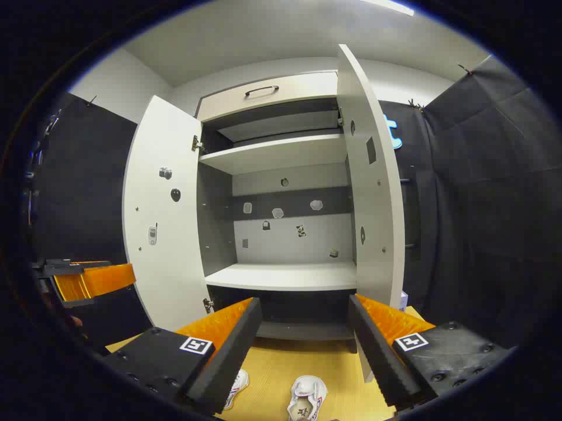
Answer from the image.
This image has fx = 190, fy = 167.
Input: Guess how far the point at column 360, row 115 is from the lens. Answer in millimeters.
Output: 243 mm
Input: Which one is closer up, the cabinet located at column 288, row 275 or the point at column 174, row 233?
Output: the point at column 174, row 233
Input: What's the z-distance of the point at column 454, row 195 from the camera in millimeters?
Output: 650 mm
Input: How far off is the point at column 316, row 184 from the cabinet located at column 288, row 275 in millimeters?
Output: 406 mm
